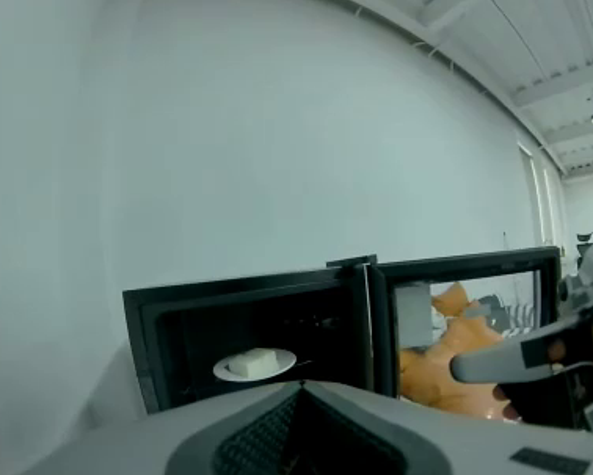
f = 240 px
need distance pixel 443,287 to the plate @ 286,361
~12.3 inches
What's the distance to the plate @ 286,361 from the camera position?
~15.7 inches
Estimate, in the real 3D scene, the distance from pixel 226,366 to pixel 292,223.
~24.7 inches
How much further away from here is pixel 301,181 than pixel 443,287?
~24.0 inches
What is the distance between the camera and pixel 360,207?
~42.7 inches
